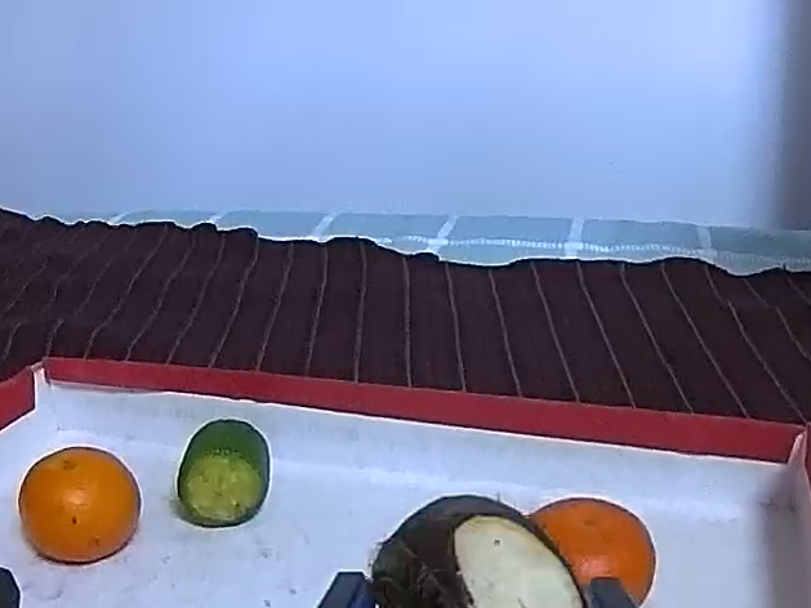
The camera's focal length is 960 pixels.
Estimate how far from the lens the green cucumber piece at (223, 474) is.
The green cucumber piece at (223, 474) sits 31.6 centimetres from the camera.
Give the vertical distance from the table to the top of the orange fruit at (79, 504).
The top of the orange fruit at (79, 504) is 3.2 centimetres above the table.
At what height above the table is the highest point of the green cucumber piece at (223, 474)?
Measured up from the table, the highest point of the green cucumber piece at (223, 474) is at 2.8 centimetres.
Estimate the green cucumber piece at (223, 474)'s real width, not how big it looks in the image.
The width across the green cucumber piece at (223, 474) works out to 3.1 centimetres.
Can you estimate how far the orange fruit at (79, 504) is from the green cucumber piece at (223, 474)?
As the crow flies, the green cucumber piece at (223, 474) to the orange fruit at (79, 504) is 5.1 centimetres.
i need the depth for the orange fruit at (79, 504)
In this image, the depth of the orange fruit at (79, 504) is roughly 29.3 centimetres.
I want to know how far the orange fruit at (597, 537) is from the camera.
From the viewpoint of this photo, the orange fruit at (597, 537) is 26.6 centimetres away.
